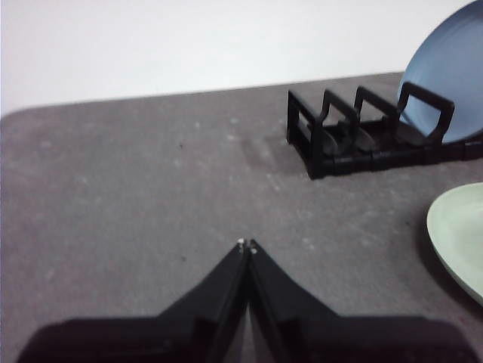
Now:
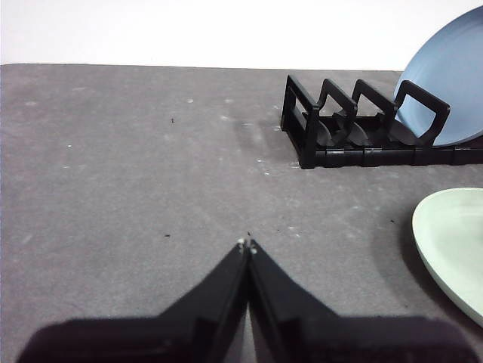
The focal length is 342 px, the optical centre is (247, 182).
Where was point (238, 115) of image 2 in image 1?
[244, 133]
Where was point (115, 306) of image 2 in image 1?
hidden
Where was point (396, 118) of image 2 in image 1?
[401, 120]
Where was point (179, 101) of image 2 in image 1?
[187, 126]
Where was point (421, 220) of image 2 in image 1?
[436, 220]
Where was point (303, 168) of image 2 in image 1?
[312, 179]
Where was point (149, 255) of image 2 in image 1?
[168, 280]
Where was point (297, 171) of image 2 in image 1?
[307, 182]
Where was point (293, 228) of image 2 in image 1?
[307, 239]
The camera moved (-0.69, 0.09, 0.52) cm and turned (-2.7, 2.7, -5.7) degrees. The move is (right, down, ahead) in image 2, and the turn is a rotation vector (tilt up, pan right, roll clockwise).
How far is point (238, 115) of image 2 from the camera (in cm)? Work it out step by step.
Same point in image 1: (244, 133)
Lens distortion: small
Without the rotation = (244, 133) rotated by (2.7, -2.7, 5.7) degrees = (234, 116)
Parallax in x = 234 - 238 = -4 px, too small to triangulate
Depth: about 53.5 cm
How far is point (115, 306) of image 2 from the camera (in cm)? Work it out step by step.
Same point in image 1: hidden, so can't triangulate
Depth: about 24.2 cm
